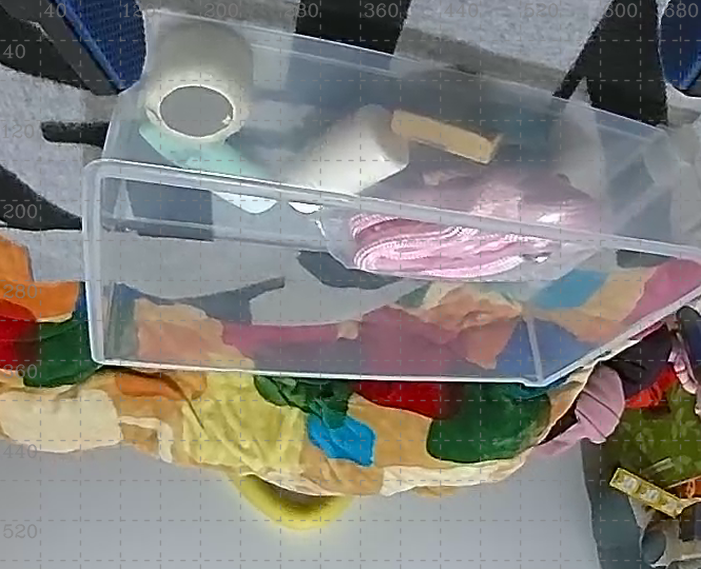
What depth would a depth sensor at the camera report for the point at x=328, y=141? 197 mm.
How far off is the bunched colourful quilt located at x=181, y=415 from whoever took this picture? 834 mm.
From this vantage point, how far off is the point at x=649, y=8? 210 mm.
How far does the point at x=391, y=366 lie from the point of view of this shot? 342 mm.
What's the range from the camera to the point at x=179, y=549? 1558 mm.
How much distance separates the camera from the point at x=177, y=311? 316 mm.
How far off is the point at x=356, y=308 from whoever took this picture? 349 mm.
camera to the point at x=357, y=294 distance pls 353 mm.
